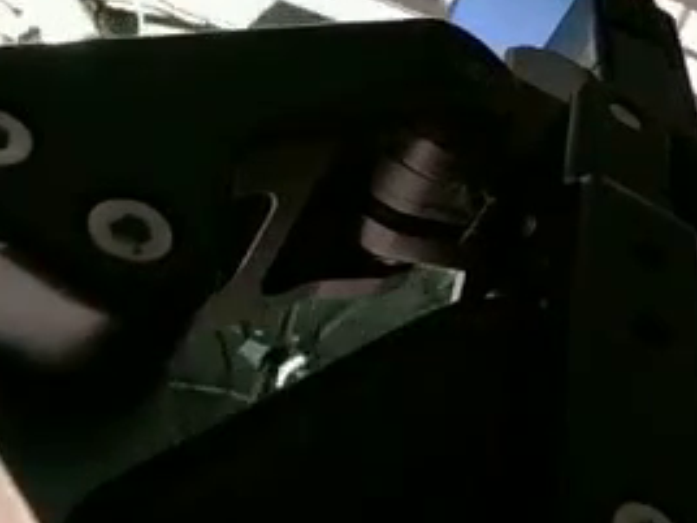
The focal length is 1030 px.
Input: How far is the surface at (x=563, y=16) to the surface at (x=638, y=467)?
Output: 10.8 centimeters
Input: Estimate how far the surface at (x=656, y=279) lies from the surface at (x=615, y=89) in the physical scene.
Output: 4.6 centimeters
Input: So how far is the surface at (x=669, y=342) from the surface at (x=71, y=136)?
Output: 5.0 centimeters
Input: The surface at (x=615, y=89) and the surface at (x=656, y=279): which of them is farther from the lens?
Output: the surface at (x=615, y=89)
